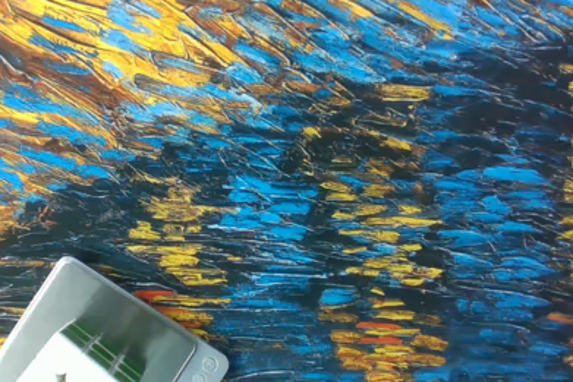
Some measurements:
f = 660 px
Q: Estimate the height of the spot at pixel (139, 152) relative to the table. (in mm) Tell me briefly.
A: Its height is 0 mm.
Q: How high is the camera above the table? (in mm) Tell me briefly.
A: It's 424 mm up.
